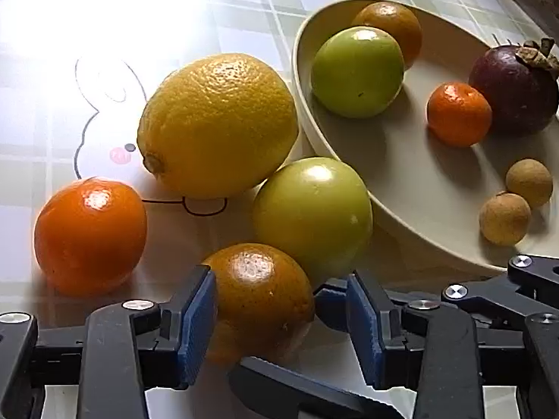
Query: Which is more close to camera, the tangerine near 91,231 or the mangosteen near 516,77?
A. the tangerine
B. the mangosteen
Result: A.
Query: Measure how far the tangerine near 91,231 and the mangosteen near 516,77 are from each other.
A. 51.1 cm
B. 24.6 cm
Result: B.
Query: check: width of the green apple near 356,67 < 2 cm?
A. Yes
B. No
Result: B.
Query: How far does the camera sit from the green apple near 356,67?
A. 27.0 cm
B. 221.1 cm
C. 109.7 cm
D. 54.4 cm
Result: A.
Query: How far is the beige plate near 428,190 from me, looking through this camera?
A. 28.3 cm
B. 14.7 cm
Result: A.
